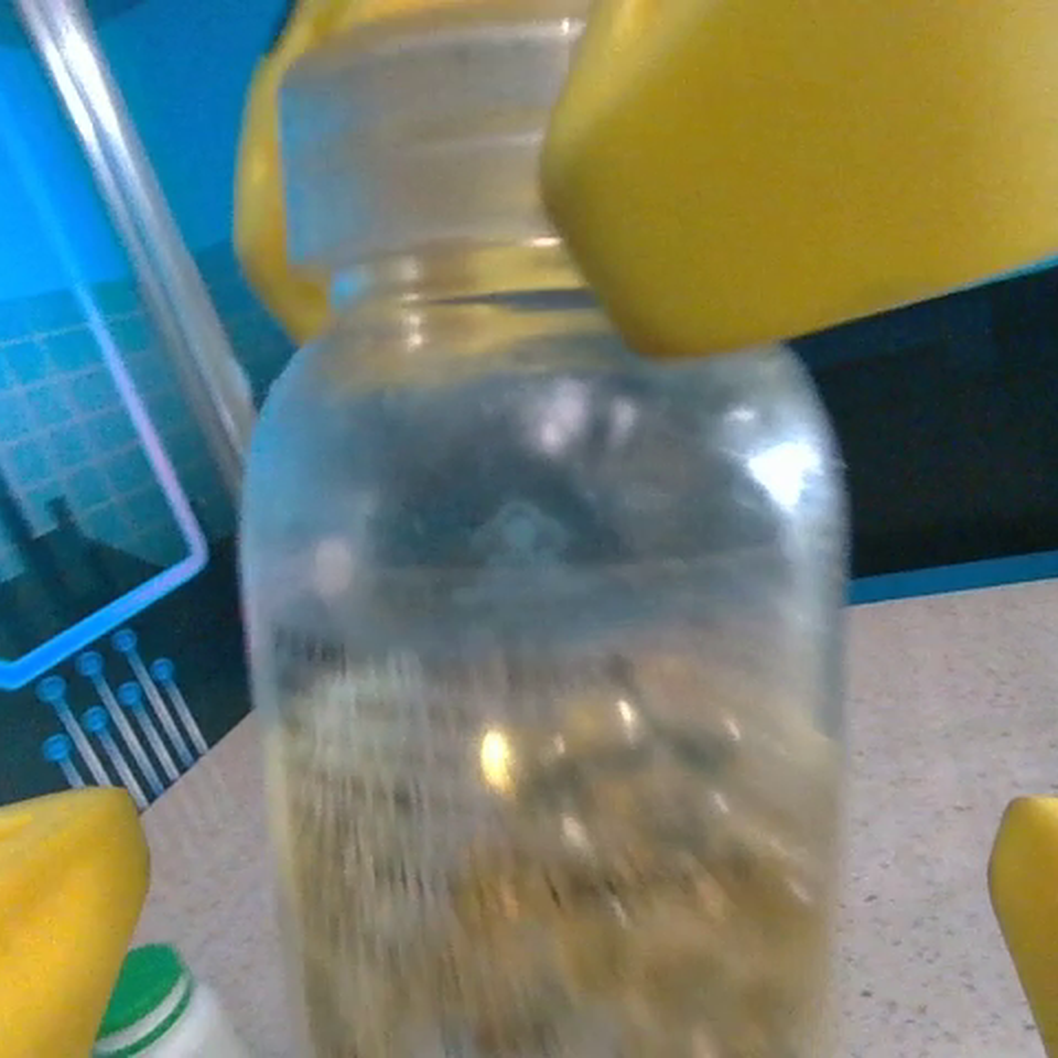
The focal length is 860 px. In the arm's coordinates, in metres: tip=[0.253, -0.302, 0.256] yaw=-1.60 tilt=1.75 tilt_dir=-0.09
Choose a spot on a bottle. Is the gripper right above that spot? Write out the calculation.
Bottle: pixel (543, 556)
Going straight down, the gripper lands at: (562, 843)
Error right in the picture ≈ 0.012 m, after correcting for the viewing angle (in raw pixels, the point is left of the landing spot)
Error up in the picture ≈ -0.028 m, after correcting for the viewing angle (in raw pixels, the point is above the landing spot)
Picture right, in the arm's axes = (cos(yaw), sin(yaw)) = (cos(-1.60), sin(-1.60)) = (-0.029, -1.000)
Picture up, in the arm's axes = (-sin(yaw), cos(yaw)) = (1.000, -0.029)
Move = error right × picture right + error up × picture up = 0.012 × (-0.029, -1.000) + (-0.028) × (1.000, -0.029) = (-0.028, -0.011) m
Goal = tip + move = (0.253, -0.302) + (-0.028, -0.011) = (0.225, -0.313) m
Length of the move = √((-0.028)² + (-0.011)²) = 0.030 m
Lined up (within 0.02 m)? 0.030 ≥ 0.02, so no
